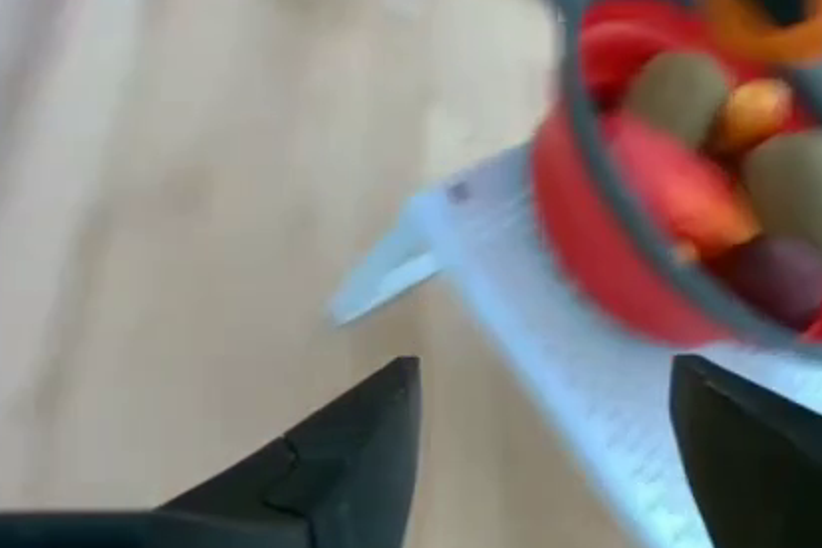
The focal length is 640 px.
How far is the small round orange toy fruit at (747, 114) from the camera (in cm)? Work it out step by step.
True size ≈ 2.7 cm
Edges: (735, 89), (760, 139)
Size in the image = sqrt((760 - 735)^2 + (139 - 89)^2) = 56 px
Depth = focal length * true size / size in the image = 640 * 2.7 / 56 = 30.9 cm
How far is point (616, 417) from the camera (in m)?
0.279
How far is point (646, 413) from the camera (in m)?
0.288
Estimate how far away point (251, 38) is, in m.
0.436
